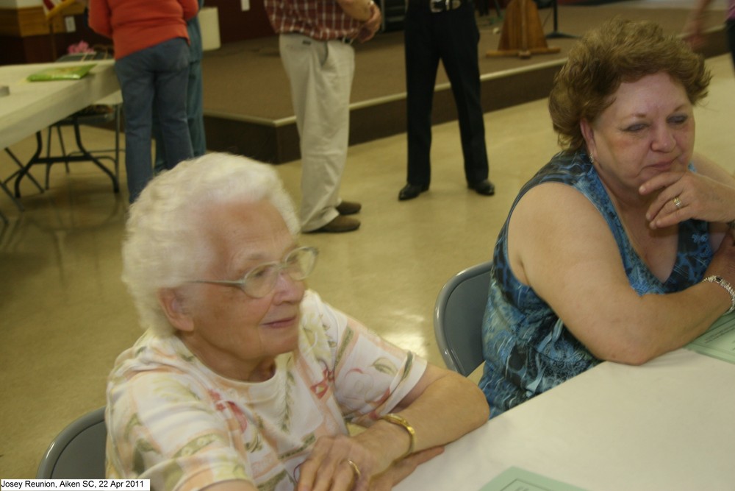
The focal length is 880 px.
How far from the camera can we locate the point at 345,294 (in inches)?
148

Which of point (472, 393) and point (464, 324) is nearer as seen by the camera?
point (472, 393)

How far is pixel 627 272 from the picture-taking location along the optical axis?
5.87 ft

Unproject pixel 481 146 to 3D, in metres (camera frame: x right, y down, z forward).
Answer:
(0.64, -0.56, 4.92)

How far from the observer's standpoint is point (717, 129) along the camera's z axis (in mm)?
6199

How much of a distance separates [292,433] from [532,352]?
59cm

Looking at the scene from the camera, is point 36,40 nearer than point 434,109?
No

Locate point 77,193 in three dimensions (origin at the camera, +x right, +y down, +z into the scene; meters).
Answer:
(-1.78, -0.32, 5.39)

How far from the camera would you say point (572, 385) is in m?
1.49

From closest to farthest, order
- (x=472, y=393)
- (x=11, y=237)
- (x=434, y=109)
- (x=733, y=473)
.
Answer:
1. (x=733, y=473)
2. (x=472, y=393)
3. (x=11, y=237)
4. (x=434, y=109)

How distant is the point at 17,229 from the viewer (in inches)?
189

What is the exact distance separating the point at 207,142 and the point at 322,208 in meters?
2.31

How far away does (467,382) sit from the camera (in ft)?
5.10

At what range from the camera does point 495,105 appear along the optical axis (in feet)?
24.0

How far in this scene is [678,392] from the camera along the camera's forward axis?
1453mm

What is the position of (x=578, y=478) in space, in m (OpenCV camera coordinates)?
(0.30, 0.33, 1.23)

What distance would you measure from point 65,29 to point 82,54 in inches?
147

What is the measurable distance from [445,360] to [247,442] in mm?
611

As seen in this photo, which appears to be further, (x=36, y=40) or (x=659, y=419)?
(x=36, y=40)

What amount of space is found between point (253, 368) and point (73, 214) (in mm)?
3929

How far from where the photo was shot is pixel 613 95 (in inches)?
70.5

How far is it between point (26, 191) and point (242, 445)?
4.67 m

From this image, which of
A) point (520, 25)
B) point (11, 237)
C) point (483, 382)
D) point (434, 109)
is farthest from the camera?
point (520, 25)
